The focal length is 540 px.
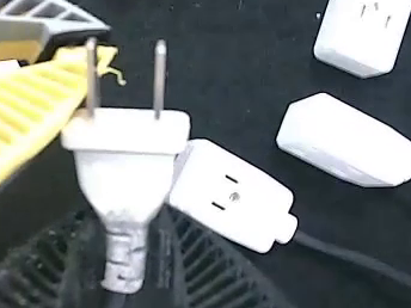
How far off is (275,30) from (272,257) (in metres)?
0.10

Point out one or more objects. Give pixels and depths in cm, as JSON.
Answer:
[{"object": "held plug", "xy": [127, 145], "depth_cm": 10.5}]

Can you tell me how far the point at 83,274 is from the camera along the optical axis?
103mm

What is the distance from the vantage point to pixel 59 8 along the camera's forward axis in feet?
0.37

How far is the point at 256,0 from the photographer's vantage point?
0.785 ft

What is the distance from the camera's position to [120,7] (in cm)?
22.4

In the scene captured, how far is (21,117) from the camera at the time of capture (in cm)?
9.4

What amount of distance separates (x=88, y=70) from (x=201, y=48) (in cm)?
13.3

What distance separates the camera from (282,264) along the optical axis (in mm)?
242

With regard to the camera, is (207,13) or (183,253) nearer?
(183,253)

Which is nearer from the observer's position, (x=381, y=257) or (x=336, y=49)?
(x=336, y=49)

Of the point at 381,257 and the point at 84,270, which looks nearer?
the point at 84,270

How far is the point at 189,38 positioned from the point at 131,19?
0.03 meters

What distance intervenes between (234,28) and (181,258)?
6.13 inches

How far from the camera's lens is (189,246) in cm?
10.5

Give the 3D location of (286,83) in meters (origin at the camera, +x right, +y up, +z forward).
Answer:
(0.035, 0.031, 0.243)

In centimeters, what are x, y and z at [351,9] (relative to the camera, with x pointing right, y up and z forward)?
(6.0, 6.0, 23.2)

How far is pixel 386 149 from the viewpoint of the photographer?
223 millimetres
